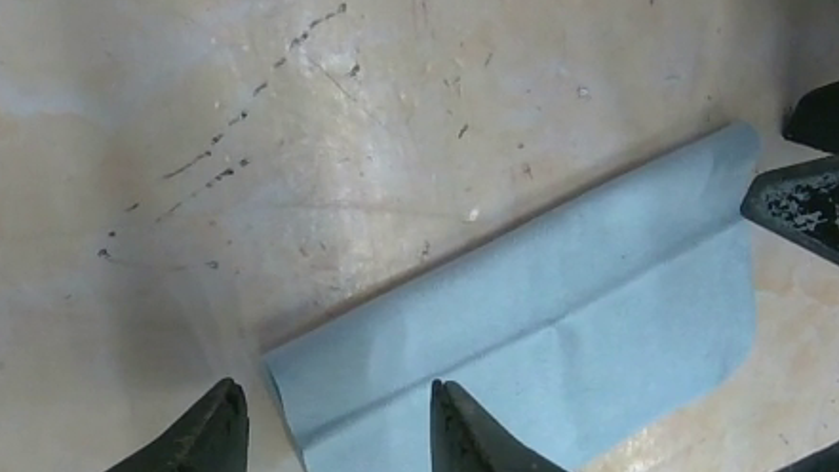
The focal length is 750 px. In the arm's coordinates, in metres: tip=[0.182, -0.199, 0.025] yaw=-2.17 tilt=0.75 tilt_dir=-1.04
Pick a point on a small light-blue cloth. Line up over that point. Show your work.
Small light-blue cloth: at (605, 313)
Going straight down, the gripper lands at: (314, 379)
Gap right in the picture ≈ 0.081 m
Gap up in the picture ≈ 0.008 m
Picture right, in the arm's axes = (cos(yaw), sin(yaw)) = (cos(-2.17), sin(-2.17)) = (-0.564, -0.826)
Picture up, in the arm's axes = (-sin(yaw), cos(yaw)) = (0.826, -0.564)
Move = gap right · picture right + gap up · picture up = 0.081 · (-0.564, -0.826) + 0.008 · (0.826, -0.564) = (-0.039, -0.071) m
Target = tip + move = (0.182, -0.199) + (-0.039, -0.071) = (0.143, -0.270) m
Length of the move = √((-0.039)² + (-0.071)²) = 0.081 m
Lined up already (within 0.02 m)? 0.081 ≥ 0.02, so no
